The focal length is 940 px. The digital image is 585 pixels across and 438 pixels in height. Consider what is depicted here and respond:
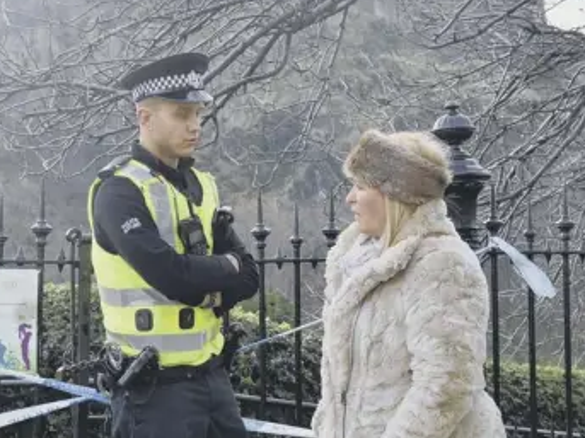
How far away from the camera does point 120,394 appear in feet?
10.5

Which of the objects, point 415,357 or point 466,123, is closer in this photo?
point 415,357

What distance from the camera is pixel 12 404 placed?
6500mm

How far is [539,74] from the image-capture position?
301 inches

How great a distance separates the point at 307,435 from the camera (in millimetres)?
3998

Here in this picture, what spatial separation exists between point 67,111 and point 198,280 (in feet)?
8.73

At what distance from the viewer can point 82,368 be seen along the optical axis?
12.4ft

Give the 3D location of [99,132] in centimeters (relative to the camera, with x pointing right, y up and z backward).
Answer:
(-120, 54, -579)

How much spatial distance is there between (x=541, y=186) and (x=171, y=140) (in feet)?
19.2

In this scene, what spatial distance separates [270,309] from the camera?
29.6ft

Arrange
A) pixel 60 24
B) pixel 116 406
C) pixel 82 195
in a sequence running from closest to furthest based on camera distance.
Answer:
pixel 116 406, pixel 60 24, pixel 82 195

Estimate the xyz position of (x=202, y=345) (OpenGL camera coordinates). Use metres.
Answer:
(-0.31, -0.43, -3.23)

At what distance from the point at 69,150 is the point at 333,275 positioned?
10.4ft

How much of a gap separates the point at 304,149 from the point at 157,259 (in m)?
3.85

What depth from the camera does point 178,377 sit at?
314 cm

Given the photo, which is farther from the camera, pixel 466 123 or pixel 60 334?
pixel 60 334

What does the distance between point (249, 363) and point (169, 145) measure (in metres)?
3.75

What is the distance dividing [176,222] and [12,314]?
1292 mm

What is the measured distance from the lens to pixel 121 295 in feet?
10.5

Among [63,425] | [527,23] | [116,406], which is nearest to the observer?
[116,406]

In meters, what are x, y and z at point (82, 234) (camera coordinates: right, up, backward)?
(-0.90, -0.07, -4.03)

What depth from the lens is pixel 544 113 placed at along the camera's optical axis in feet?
26.1

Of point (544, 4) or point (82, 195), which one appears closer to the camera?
point (544, 4)
